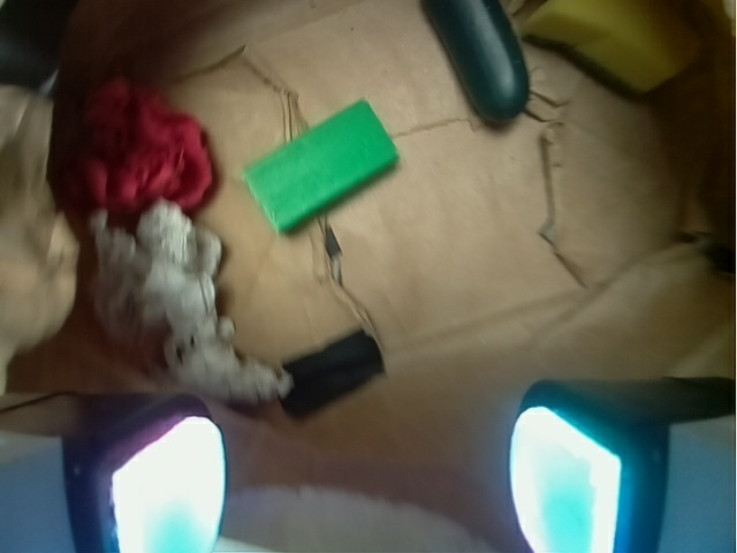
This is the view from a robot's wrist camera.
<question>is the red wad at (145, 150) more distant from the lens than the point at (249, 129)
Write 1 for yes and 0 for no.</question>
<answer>0</answer>
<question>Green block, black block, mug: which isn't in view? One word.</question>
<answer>Mug</answer>
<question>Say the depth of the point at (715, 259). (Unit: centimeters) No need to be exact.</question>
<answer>~15 cm</answer>
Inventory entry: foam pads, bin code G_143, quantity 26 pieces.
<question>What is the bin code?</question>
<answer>G_143</answer>
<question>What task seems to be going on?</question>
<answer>A gripper seems to be reaching down to pick up one of the assorted objects on the brown surface.</answer>
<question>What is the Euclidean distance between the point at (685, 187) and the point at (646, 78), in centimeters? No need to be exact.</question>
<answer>~5 cm</answer>
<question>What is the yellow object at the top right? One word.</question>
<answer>Sponge</answer>
